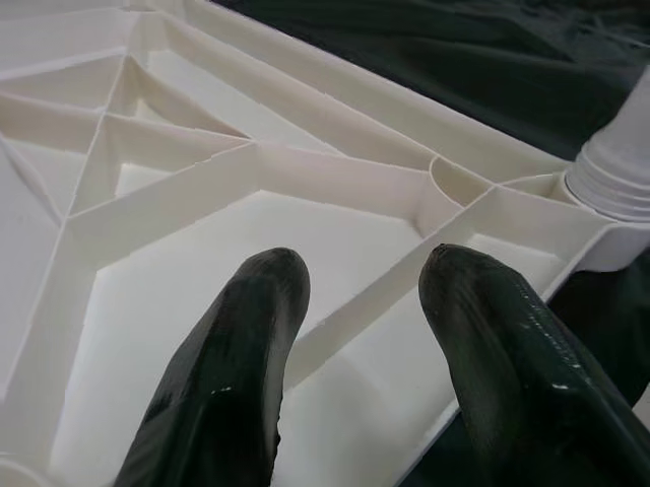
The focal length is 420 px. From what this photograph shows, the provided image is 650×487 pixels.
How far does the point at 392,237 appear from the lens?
0.206 meters

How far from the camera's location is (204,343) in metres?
0.064

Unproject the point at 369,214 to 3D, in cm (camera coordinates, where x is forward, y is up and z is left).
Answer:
(21.7, 1.5, -2.0)

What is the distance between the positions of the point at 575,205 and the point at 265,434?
0.179 meters

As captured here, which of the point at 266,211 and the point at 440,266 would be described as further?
the point at 266,211

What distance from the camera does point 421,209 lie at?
21.0 cm

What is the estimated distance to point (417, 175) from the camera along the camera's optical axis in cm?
20.8

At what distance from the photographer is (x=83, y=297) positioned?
16.4cm

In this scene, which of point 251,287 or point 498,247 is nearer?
point 251,287

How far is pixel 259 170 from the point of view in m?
0.217

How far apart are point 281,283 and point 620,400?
0.058 m

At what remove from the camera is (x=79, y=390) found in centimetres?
14.2

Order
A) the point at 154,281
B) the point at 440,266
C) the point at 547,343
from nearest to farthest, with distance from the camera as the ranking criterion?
1. the point at 547,343
2. the point at 440,266
3. the point at 154,281

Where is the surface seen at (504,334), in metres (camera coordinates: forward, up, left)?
(0.065, -0.014, -0.027)

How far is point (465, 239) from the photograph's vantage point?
20.0 centimetres

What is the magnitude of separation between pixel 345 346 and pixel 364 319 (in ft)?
0.040

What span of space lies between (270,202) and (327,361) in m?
0.096

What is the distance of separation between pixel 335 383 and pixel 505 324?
0.303ft

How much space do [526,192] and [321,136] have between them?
0.122 m

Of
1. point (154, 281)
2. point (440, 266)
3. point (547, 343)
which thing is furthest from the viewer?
point (154, 281)

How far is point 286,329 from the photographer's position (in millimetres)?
82

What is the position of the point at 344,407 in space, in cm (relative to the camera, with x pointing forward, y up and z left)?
(14.0, -5.6, -0.5)

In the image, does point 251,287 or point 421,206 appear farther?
point 421,206
